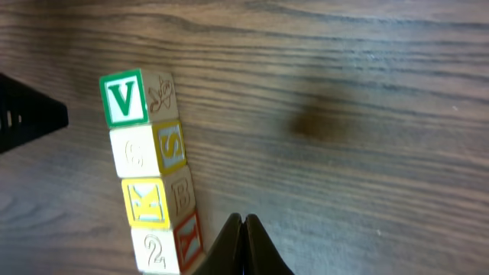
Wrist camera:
Verify: width of the small wooden block at (158, 197) > 90 mm? -> No
What's the range from the camera to the small wooden block at (158, 197) (mm)? Digits only. -> 139
